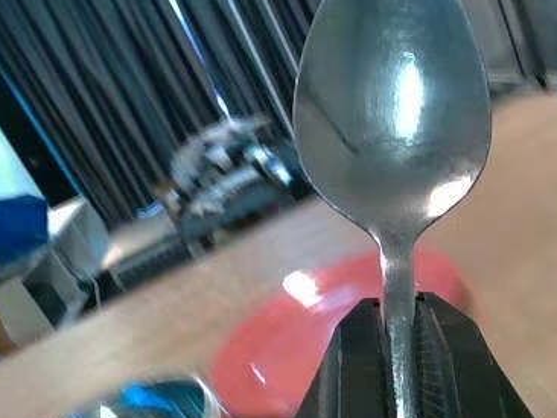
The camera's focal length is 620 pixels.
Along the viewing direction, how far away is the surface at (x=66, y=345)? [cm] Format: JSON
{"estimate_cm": 79.2}

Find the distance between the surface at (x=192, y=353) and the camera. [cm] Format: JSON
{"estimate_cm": 59.0}

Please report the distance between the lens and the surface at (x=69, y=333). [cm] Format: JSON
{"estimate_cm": 82.6}

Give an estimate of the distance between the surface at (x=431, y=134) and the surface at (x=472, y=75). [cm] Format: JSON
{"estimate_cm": 1.5}

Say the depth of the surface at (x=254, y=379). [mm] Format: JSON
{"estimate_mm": 461}

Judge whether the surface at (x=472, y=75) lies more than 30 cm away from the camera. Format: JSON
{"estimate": false}

